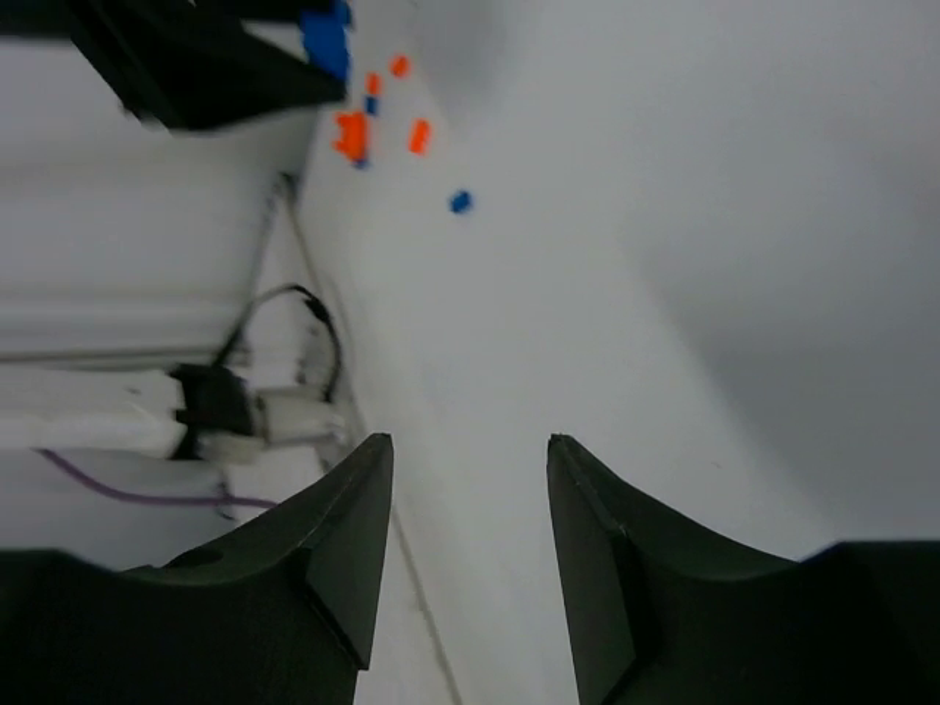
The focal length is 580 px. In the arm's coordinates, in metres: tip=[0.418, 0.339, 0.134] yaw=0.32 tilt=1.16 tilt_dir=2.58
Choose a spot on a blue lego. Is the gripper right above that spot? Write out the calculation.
Blue lego: pixel (325, 30)
Going straight down, the gripper lands at: (770, 397)
Gap right in the image ≈ -0.145 m
Gap up in the image ≈ 0.167 m
Image right, in the arm's axes = (cos(yaw), sin(yaw)) = (cos(0.32), sin(0.32)) = (0.949, 0.315)
Image up, in the arm's axes = (-sin(yaw), cos(yaw)) = (-0.315, 0.949)
Move = gap right × image right + gap up × image up = -0.145 × (0.949, 0.315) + 0.167 × (-0.315, 0.949) = (-0.190, 0.113) m
New position = tip + move = (0.418, 0.339) + (-0.190, 0.113) = (0.228, 0.452) m
Distance to move = √((-0.190)² + 0.113²) = 0.221 m
Lined up (within 0.02 m)? 0.221 ≥ 0.02, so no
